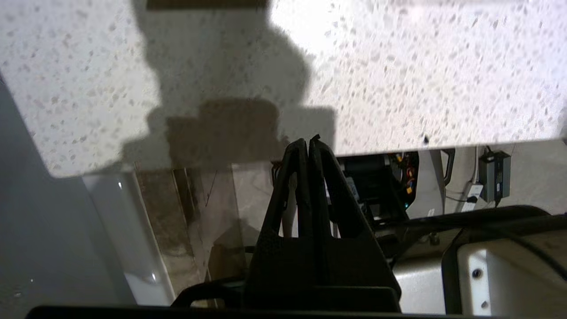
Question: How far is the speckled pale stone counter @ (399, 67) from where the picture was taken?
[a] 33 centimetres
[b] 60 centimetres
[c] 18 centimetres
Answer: c

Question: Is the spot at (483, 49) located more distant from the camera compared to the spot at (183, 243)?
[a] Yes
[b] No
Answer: b

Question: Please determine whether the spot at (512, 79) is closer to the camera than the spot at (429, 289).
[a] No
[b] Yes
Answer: b

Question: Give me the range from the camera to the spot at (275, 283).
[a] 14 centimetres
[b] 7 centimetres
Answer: b

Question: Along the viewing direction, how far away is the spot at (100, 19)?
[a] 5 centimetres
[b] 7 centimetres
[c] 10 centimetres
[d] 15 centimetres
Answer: d

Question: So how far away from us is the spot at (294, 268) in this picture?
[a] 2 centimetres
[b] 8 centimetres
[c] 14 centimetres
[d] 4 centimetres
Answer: b

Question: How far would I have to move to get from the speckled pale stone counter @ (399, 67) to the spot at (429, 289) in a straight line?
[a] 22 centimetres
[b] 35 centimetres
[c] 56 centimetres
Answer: a

